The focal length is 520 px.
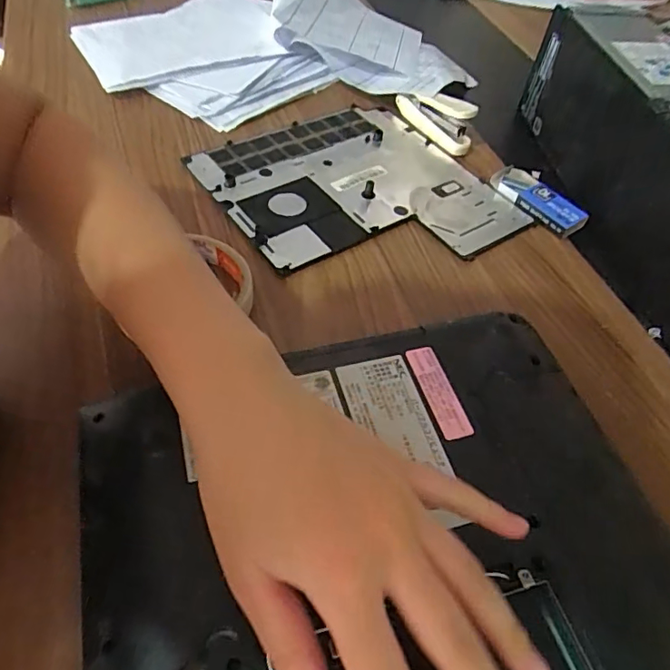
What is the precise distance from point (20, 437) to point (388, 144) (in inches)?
14.92

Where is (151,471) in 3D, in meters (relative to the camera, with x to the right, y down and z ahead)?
(-0.086, 0.064, 0.243)

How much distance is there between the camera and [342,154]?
18.19 inches

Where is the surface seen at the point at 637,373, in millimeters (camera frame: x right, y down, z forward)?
(199, 25, 341)

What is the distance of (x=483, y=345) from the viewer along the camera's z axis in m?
0.30

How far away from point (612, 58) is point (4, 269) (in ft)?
1.61

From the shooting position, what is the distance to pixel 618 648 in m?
0.21

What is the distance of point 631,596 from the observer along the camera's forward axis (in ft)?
0.74

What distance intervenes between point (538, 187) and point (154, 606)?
409mm

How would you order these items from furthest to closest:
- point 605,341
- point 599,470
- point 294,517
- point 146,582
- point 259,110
point 259,110, point 605,341, point 599,470, point 146,582, point 294,517

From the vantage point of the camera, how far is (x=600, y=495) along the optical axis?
0.26 meters

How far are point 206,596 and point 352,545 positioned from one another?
81mm

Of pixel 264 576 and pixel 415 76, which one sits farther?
pixel 415 76

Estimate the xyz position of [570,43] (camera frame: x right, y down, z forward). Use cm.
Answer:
(20.8, -25.8, 45.9)

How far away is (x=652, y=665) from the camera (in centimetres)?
21.1

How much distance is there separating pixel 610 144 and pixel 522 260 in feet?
0.43

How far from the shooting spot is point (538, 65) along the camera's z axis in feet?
1.61

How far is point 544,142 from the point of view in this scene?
505 millimetres

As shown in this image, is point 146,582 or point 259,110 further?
point 259,110

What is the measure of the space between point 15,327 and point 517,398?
30.9 centimetres

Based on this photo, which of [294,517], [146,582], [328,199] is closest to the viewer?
[294,517]

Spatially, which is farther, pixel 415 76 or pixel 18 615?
pixel 415 76

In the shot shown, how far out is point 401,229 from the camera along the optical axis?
0.41 metres
